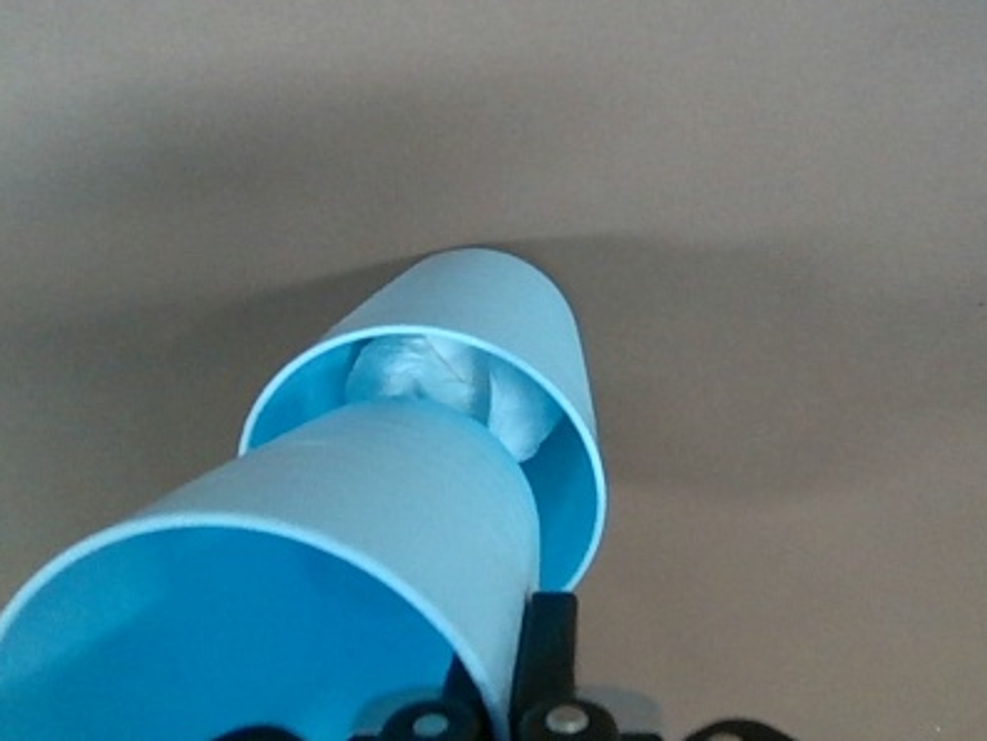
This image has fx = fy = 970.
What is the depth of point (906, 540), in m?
0.292
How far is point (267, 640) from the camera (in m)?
0.169
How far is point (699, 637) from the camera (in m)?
0.309
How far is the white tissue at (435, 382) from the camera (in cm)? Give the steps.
True size ~ 4.9 cm
Endpoints: (358, 355), (555, 425)
Size in the image = sqrt((555 - 358)**2 + (425 - 355)**2) = 209 px
Distance = focal length * true size / size in the image = 970 * 4.9 / 209 = 22.7 cm
